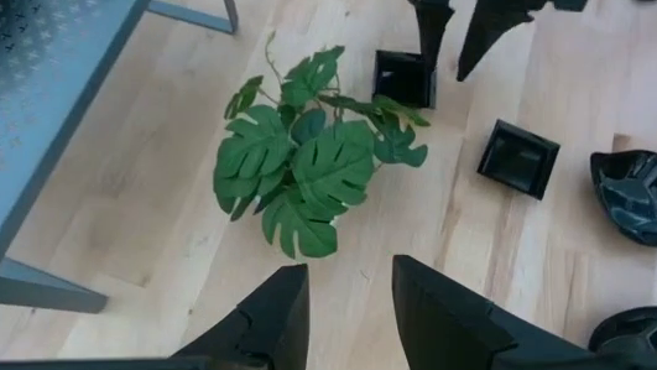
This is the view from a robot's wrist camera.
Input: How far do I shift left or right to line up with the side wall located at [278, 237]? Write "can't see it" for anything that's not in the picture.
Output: can't see it
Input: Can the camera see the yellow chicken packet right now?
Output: No
